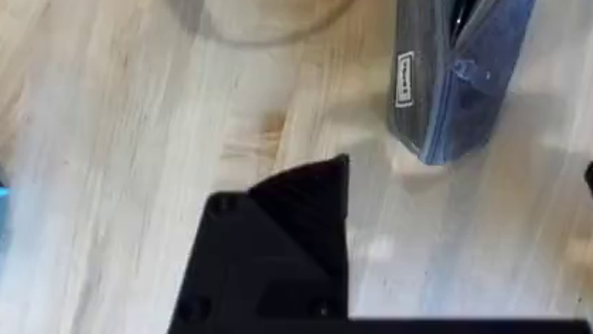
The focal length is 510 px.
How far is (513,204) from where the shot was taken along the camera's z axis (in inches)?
14.62

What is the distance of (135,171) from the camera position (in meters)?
0.45

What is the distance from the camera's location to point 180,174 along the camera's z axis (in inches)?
17.31

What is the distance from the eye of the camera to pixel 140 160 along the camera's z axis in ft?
1.47

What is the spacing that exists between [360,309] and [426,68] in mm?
197

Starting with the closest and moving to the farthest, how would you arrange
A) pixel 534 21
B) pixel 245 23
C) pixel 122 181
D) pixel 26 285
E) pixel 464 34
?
pixel 464 34 → pixel 534 21 → pixel 245 23 → pixel 122 181 → pixel 26 285

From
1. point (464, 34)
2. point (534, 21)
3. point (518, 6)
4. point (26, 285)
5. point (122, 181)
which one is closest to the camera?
point (464, 34)

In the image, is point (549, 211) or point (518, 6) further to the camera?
point (549, 211)

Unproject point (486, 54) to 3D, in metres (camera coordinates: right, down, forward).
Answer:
(0.117, -0.069, 0.305)

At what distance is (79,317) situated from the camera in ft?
1.56

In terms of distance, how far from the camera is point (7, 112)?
1.586ft

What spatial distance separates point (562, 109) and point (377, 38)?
14.9 cm

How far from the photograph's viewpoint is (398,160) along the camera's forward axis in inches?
15.44

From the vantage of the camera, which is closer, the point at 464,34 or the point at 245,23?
the point at 464,34

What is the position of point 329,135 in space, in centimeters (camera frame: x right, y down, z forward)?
(2.6, -2.5, 40.5)

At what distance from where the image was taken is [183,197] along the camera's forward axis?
440mm

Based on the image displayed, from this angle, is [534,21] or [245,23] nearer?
[534,21]

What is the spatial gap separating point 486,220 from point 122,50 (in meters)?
0.33

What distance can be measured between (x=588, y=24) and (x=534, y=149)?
100mm

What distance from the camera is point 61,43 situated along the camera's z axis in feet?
1.53

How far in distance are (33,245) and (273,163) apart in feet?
0.77

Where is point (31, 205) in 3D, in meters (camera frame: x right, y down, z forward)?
(-0.230, 0.033, 0.482)

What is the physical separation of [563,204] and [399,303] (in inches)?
5.65
